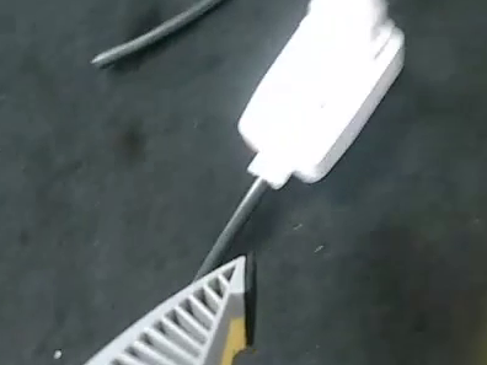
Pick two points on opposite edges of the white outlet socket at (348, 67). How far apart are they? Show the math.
Real span ≈ 3.3 cm
Endpoints: (290, 39), (389, 87)
Span in pixels = sqrt((389 - 290)^2 + (87 - 39)^2) = 110 px
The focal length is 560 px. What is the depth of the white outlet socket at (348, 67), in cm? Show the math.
Distance = focal length * real span / span in pixels = 560 * 3.3 / 110 = 16.8 cm
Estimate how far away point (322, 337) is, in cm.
16.1
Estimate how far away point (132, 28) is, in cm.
20.6
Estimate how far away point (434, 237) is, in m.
0.16
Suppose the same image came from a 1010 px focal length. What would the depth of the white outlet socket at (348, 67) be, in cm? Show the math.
Distance = focal length * real span / span in pixels = 1010 * 3.3 / 110 = 30.3 cm
